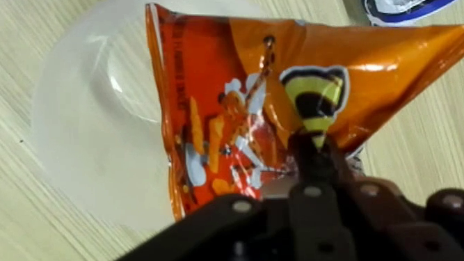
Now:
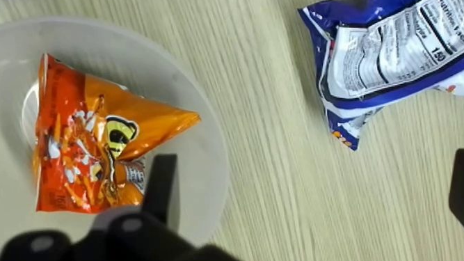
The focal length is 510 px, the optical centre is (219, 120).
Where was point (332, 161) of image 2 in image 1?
hidden
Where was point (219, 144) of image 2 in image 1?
hidden
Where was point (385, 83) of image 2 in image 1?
out of view
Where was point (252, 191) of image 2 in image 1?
hidden
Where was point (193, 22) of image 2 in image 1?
out of view
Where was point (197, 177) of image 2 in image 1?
hidden
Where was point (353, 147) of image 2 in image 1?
hidden
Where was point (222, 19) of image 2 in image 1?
out of view
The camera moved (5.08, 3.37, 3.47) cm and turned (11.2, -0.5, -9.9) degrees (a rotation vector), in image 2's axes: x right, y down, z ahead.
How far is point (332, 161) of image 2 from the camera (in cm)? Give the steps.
In image 1: hidden, so can't triangulate
Depth by eye ~ 42.6 cm
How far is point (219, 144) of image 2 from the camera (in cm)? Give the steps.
In image 1: hidden, so can't triangulate
Depth by eye ~ 35.2 cm
